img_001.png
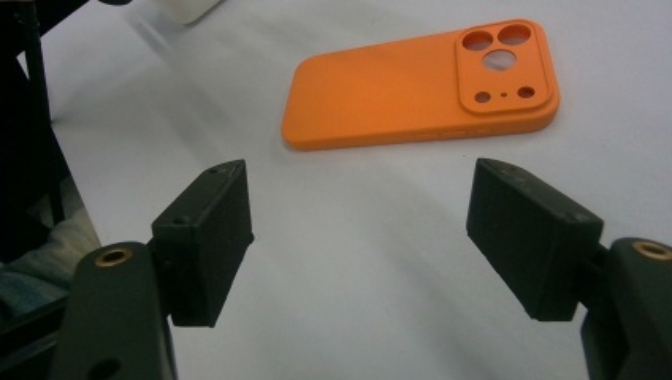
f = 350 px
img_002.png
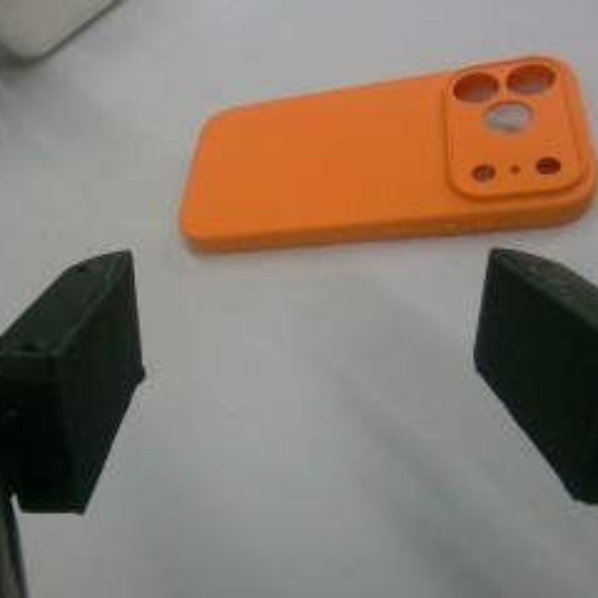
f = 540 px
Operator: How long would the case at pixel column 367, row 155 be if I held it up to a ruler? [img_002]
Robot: 15.2 cm.
